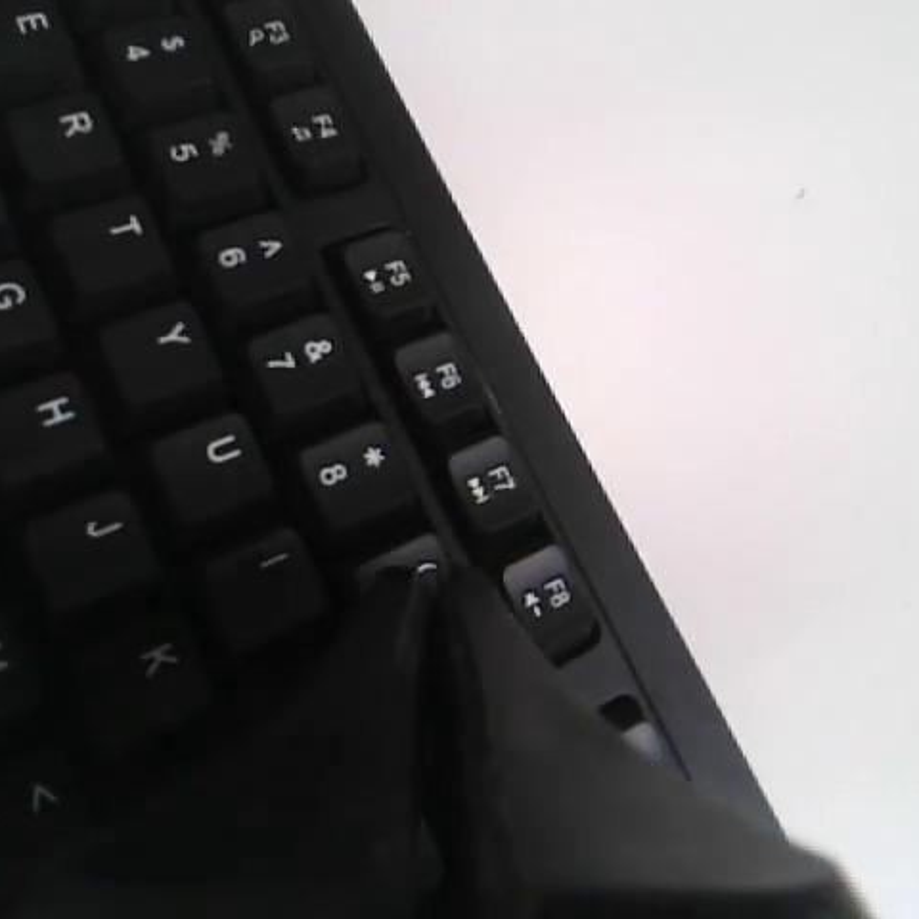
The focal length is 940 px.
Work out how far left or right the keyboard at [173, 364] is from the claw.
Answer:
3.8 centimetres to the left.
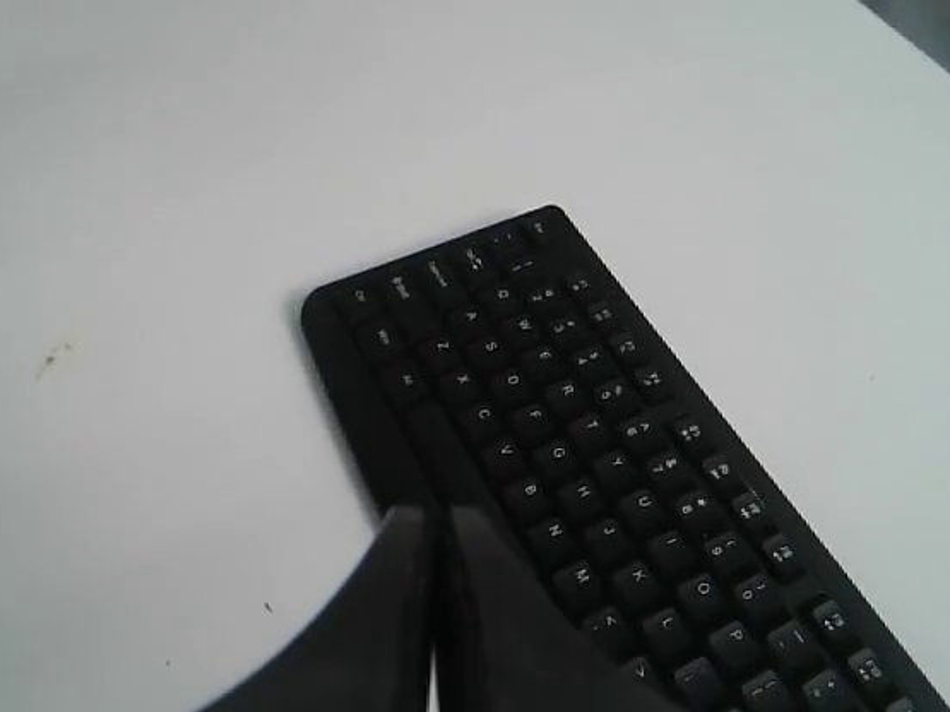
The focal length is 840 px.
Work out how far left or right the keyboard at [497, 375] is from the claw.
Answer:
3.2 centimetres to the right.
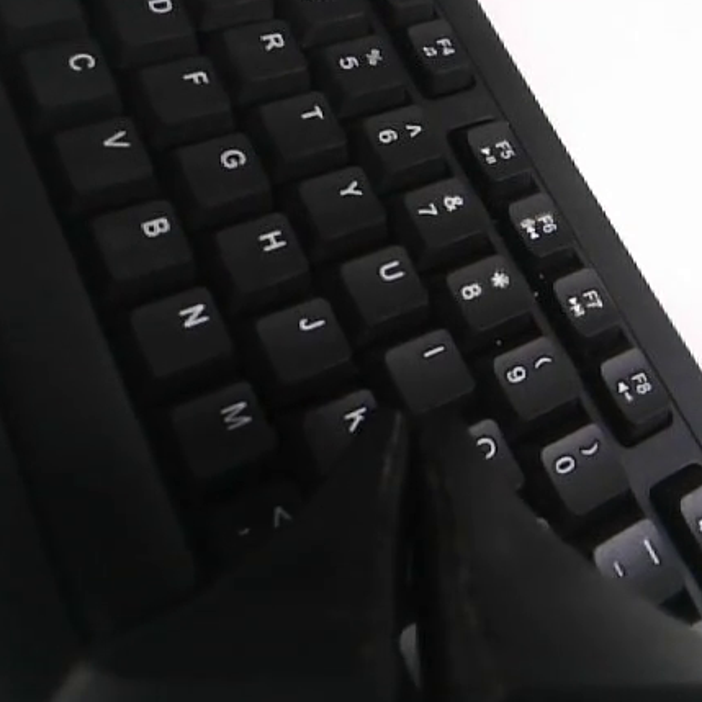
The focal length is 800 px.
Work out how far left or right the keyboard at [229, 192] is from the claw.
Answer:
3.4 centimetres to the left.
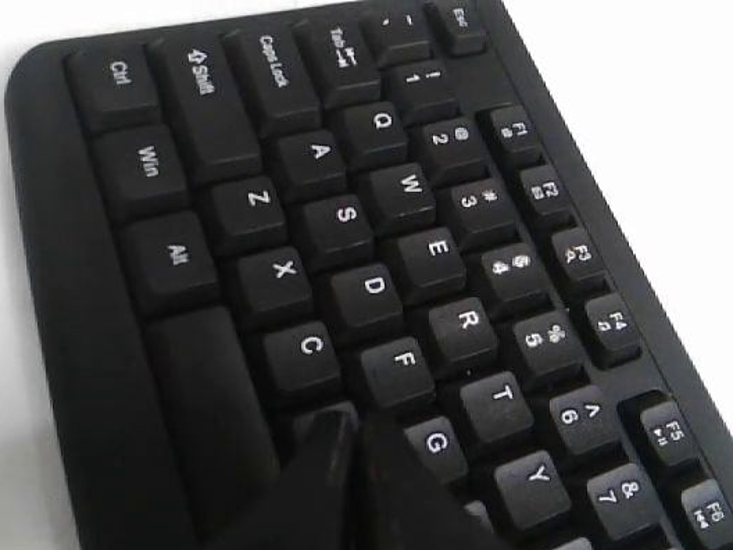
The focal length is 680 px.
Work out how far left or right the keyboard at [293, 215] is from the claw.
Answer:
1.3 centimetres to the left.
